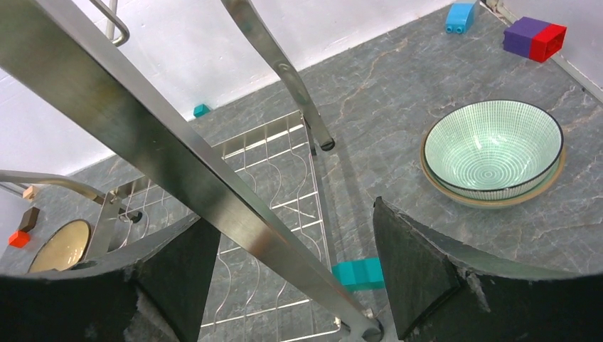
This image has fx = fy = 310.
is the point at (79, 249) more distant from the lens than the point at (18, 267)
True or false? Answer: false
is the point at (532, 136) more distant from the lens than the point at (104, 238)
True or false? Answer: false
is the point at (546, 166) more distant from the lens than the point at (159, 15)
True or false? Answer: false
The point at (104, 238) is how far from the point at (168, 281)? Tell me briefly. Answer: Around 48.9 cm, point to point.
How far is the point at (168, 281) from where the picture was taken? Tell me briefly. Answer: It's roughly 8.8 cm from the lens.
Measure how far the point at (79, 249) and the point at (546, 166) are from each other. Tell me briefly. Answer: Around 66.8 cm, point to point.
